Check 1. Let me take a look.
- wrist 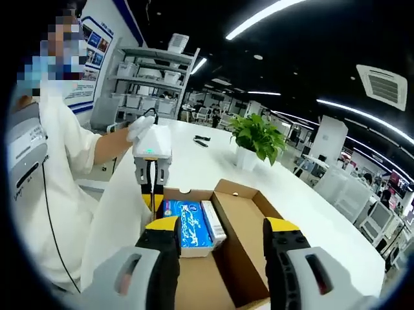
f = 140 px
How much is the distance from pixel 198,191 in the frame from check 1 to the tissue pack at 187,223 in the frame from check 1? 9.0 cm
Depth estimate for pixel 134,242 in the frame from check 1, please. 21.2 cm
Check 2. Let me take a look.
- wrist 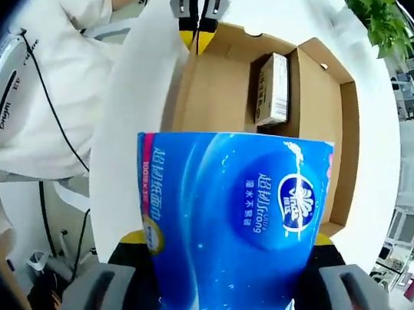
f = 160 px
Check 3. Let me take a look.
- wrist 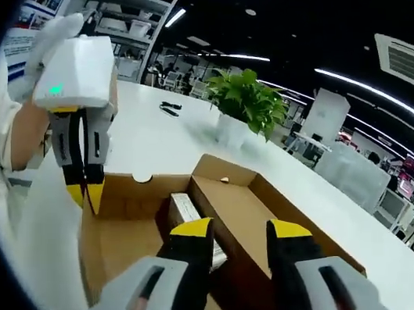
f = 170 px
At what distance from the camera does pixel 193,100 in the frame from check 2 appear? 25.6 cm
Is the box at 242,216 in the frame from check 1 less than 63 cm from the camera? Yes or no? yes
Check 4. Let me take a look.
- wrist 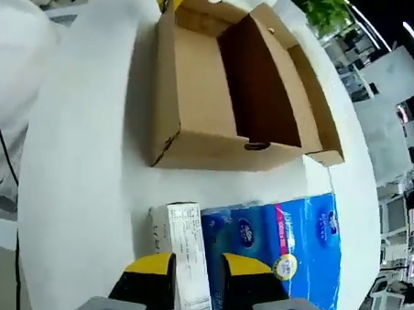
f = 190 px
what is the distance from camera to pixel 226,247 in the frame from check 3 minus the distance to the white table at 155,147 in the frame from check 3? -30.9 cm
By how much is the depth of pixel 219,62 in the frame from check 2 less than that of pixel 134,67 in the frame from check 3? 160.3 cm
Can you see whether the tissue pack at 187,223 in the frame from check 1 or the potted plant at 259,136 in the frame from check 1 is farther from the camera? the potted plant
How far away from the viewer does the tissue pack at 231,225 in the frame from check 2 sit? 5.5 cm
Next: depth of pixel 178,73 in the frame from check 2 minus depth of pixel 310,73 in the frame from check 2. 6.4 cm
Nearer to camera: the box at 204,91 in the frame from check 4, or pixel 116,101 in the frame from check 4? pixel 116,101 in the frame from check 4
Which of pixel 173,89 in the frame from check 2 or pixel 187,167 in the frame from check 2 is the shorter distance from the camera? pixel 187,167 in the frame from check 2
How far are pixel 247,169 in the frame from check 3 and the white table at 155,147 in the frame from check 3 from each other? 28.8 cm
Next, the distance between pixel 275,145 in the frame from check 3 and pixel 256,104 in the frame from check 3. 58.3 cm
